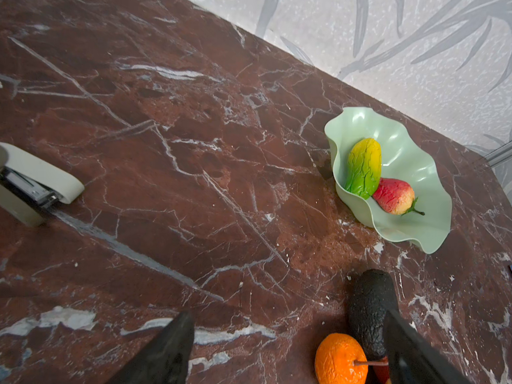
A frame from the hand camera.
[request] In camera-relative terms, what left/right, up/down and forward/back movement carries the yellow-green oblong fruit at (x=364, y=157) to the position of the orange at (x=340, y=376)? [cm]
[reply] Left 6.9 cm, then down 19.8 cm, then back 14.0 cm.
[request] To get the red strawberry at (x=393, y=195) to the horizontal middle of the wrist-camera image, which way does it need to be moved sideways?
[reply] Left.
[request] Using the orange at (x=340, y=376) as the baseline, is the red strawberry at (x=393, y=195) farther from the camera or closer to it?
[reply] Farther.
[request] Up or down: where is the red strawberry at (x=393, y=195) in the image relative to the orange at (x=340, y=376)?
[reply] Up.
